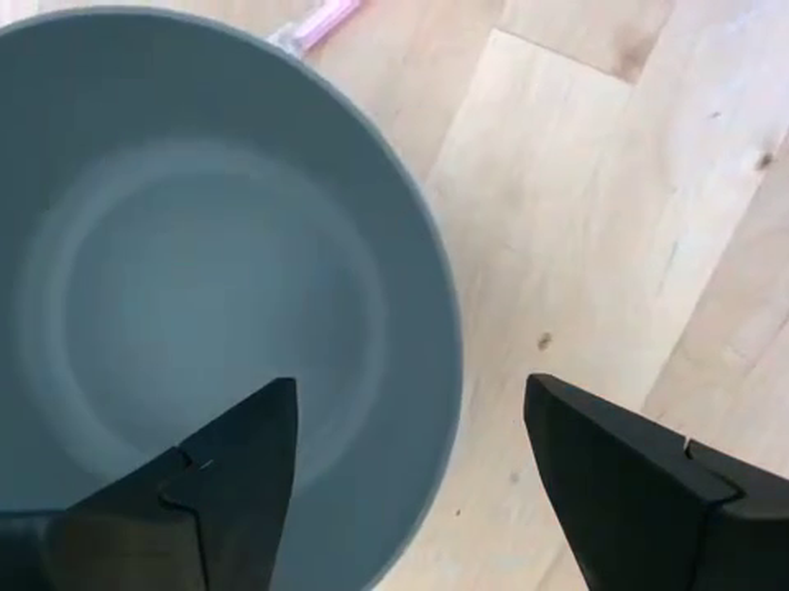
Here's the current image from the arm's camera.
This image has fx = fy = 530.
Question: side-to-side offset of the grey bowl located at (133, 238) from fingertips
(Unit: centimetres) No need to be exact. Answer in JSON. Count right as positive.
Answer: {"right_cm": -9}

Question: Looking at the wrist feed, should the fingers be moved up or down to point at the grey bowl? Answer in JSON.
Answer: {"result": "up"}

